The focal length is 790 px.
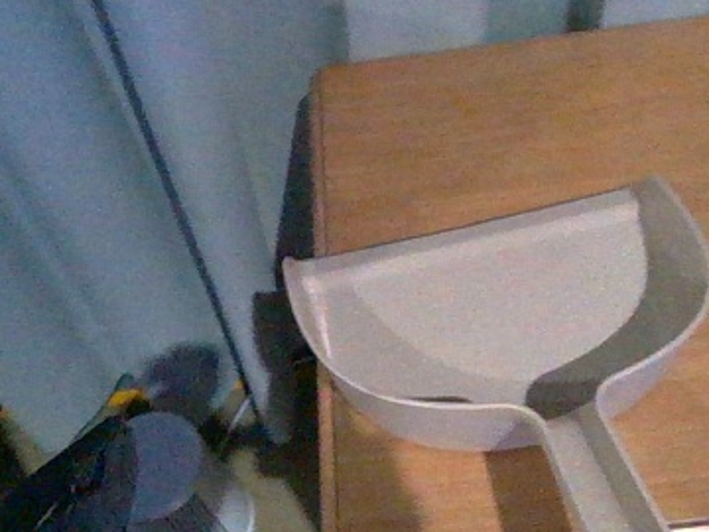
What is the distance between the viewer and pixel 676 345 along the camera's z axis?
365 millimetres

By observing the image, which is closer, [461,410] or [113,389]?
[461,410]

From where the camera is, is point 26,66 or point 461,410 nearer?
point 461,410

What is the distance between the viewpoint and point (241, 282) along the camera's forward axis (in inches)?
28.75

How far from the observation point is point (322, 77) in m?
0.641

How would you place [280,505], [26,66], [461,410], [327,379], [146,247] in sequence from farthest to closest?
[280,505]
[146,247]
[26,66]
[327,379]
[461,410]

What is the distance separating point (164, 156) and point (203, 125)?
0.045m

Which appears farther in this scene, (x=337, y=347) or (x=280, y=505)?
(x=280, y=505)

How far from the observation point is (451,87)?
23.96 inches

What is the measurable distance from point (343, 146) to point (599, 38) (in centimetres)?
22.5

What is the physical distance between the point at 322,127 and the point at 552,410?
28.9 cm

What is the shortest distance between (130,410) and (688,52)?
0.702 m

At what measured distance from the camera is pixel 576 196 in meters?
0.516

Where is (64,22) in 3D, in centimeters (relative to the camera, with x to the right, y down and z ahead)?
(-20.7, -17.4, 57.0)

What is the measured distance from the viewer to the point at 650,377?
1.245 ft

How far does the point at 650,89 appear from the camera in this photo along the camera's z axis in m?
0.575

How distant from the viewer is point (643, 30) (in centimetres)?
61.8

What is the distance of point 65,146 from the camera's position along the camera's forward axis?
2.038 feet

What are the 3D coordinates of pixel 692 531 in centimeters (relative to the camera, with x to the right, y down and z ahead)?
(16.3, 12.8, 37.0)

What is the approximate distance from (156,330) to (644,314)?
51.8cm

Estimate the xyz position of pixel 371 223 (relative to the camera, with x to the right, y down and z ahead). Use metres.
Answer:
(0.011, -0.028, 0.527)

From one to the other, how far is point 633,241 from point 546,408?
0.132 metres

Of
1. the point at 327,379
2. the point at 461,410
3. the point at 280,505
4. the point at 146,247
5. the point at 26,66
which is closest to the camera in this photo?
the point at 461,410
